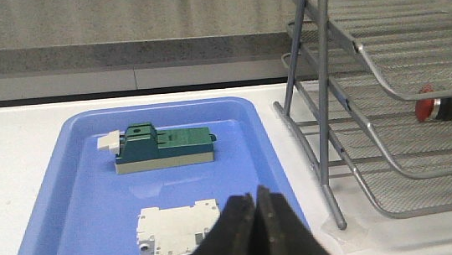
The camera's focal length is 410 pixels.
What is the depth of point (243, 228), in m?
0.09
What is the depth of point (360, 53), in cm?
35.9
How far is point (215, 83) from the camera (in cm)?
72.3
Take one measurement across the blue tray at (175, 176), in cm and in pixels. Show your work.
Physical size ≈ 28.9 cm
Opposite edges: (22, 244), (266, 136)
Apparent size = √((266 - 22)² + (244 - 136)²) = 267 px
